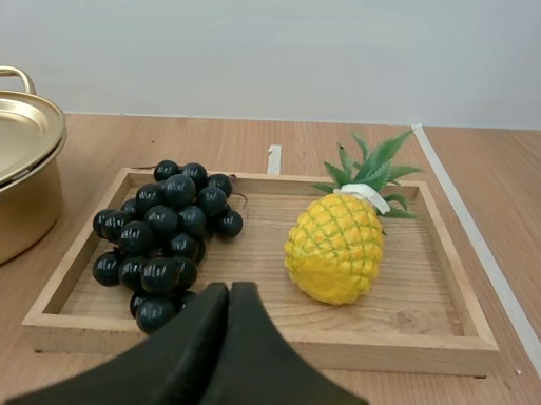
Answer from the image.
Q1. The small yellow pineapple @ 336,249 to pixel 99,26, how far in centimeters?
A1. The Euclidean distance from the small yellow pineapple @ 336,249 to pixel 99,26 measures 36 cm.

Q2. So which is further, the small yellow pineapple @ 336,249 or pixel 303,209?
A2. Checking the small yellow pineapple @ 336,249 against pixel 303,209, the farther from the camera turns out to be pixel 303,209.

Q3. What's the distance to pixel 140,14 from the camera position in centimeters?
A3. In camera coordinates, pixel 140,14 has a depth of 41 cm.

